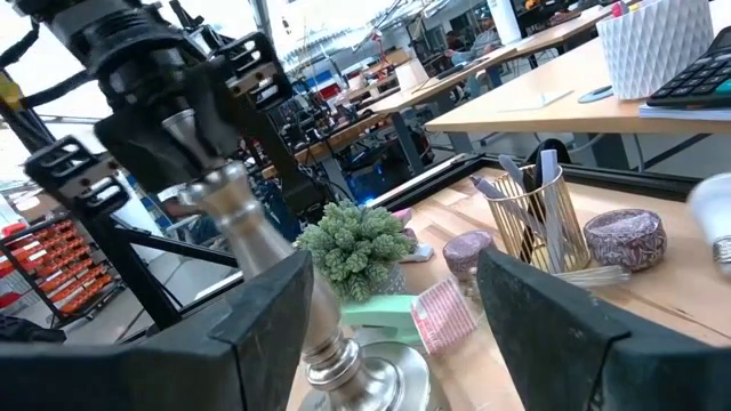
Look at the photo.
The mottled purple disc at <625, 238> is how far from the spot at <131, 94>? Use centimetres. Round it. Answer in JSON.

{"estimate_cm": 40}

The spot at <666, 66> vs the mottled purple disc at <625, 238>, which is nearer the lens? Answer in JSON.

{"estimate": "mottled purple disc at <625, 238>"}

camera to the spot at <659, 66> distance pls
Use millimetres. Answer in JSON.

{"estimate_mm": 473}

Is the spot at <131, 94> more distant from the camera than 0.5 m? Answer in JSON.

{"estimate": false}

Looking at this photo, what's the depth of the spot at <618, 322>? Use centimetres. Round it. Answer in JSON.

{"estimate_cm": 6}

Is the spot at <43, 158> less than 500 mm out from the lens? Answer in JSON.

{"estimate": true}

